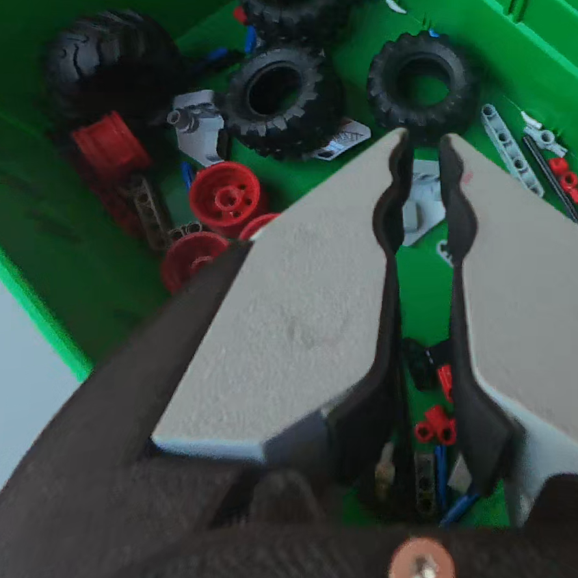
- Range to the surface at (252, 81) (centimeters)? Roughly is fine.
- 26 centimeters
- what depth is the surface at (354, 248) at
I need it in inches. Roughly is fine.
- 4 inches
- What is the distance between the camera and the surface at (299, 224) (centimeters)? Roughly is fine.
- 10 centimeters
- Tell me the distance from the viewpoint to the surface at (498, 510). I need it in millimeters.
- 215 millimeters
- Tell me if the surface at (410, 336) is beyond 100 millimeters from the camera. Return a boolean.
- true
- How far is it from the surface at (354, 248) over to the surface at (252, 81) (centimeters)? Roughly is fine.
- 19 centimeters
